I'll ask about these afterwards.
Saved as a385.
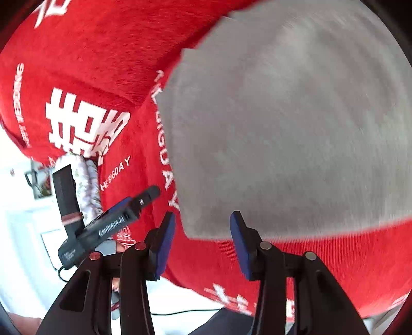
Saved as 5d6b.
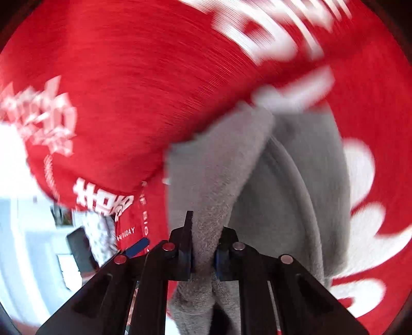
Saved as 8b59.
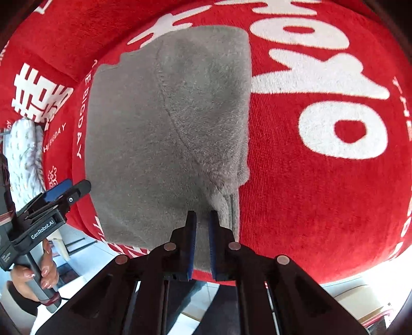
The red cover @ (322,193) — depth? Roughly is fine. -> The red cover @ (322,193) sits about 116 mm away.
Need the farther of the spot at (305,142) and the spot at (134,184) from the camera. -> The spot at (134,184).
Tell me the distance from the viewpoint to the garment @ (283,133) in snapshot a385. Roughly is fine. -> 116 mm.
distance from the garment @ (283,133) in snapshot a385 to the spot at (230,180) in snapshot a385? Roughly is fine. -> Somewhere around 70 mm.
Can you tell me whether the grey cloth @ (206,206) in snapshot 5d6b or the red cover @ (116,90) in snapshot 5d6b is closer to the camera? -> The grey cloth is in front.
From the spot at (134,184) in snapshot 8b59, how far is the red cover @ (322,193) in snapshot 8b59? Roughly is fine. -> It comes to 195 mm.
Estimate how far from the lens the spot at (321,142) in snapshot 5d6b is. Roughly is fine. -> It's 111 mm away.
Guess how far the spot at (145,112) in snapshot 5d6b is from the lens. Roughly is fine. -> It's about 172 mm away.
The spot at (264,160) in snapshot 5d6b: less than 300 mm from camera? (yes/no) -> Yes.
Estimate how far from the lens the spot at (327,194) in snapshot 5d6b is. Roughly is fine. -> Close to 102 mm.
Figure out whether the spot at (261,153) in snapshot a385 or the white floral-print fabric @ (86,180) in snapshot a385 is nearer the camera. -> The spot at (261,153) in snapshot a385 is in front.
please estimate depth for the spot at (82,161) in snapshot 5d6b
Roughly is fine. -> It's roughly 302 mm from the lens.
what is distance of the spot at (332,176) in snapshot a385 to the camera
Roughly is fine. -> The depth is 93 mm.
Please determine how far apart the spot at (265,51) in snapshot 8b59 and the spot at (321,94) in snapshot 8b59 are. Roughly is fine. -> It comes to 69 mm.
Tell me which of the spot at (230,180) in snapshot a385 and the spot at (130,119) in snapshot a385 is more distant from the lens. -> the spot at (130,119) in snapshot a385
